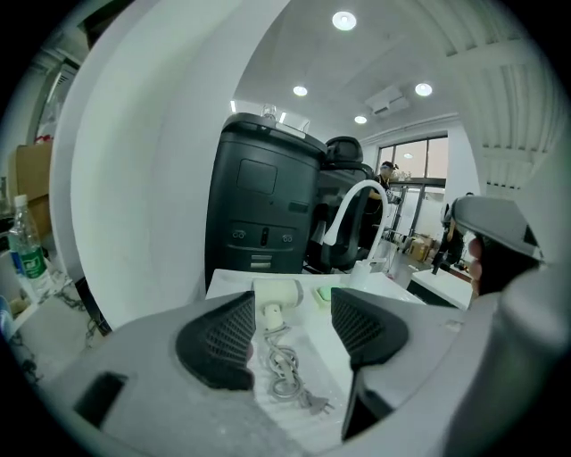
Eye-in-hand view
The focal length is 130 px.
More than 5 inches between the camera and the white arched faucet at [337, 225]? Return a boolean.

True

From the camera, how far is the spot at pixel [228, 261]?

Approx. 22.8 inches

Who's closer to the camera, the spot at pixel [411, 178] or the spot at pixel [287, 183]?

The spot at pixel [287, 183]

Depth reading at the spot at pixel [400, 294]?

Approx. 15.8 inches

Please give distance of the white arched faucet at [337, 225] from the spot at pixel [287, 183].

Approx. 14.9 inches

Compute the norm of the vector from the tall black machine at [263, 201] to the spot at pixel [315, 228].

Approx. 18.8 inches

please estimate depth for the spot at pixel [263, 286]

Approx. 11.4 inches

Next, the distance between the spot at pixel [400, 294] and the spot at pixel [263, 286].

Approx. 20.3 inches

